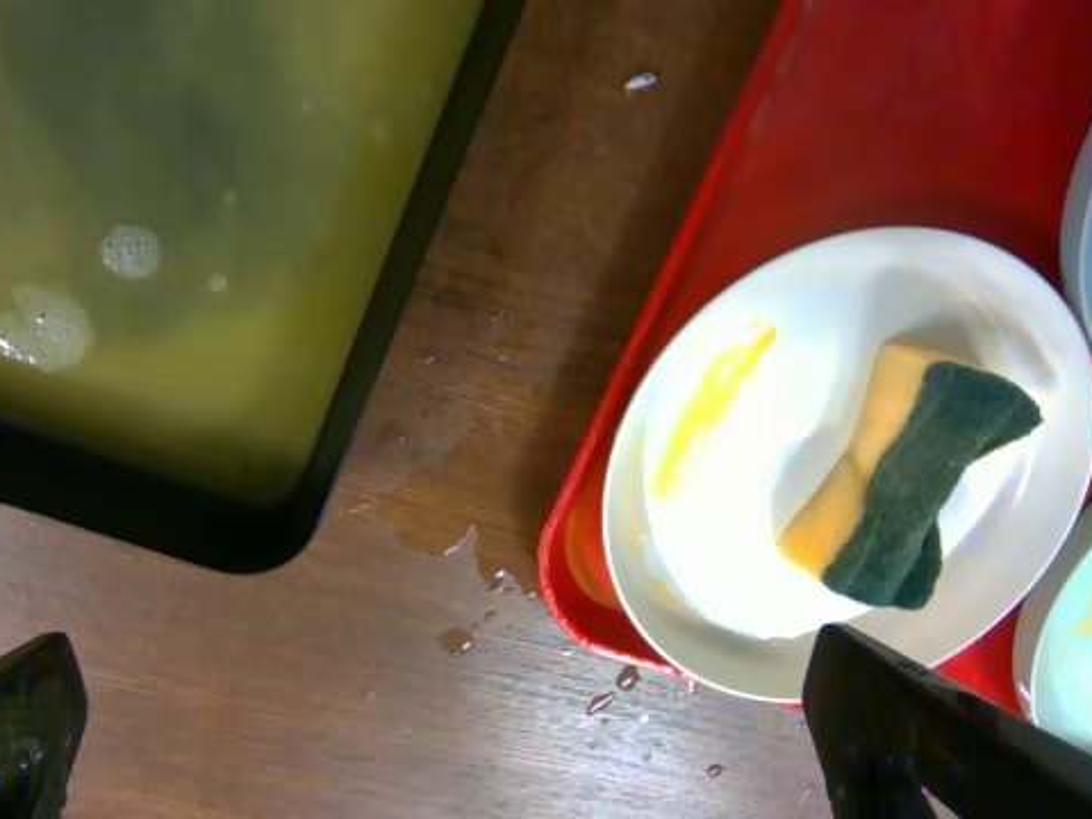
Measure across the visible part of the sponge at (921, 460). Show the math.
Actual span ≈ 8.9 cm
Edge pixels: (849, 596), (971, 367)
Span in the image = √((971 − 849)² + (596 − 367)²) = 259 px
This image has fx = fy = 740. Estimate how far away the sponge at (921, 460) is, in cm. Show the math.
Distance = focal length × actual span ÷ span in the image = 740 × 8.9 ÷ 259 = 25.4 cm
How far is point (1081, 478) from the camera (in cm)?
27.8
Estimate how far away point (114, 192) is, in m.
0.23
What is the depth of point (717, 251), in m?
0.26
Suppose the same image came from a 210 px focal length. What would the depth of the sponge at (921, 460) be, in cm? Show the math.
Distance = focal length × actual span ÷ span in the image = 210 × 8.9 ÷ 259 = 7.2 cm
